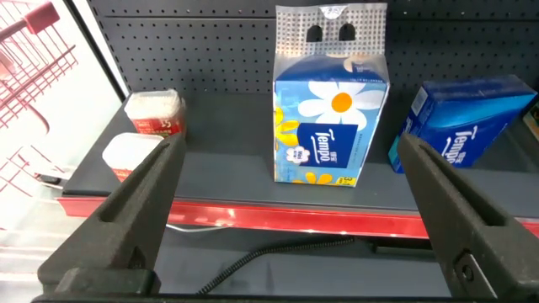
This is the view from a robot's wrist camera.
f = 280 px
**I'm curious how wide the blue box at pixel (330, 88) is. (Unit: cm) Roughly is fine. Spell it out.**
Thirteen centimetres

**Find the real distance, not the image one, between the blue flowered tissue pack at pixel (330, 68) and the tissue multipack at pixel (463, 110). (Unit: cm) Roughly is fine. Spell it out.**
Twenty-one centimetres

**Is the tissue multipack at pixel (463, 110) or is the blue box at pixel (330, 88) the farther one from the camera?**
The tissue multipack

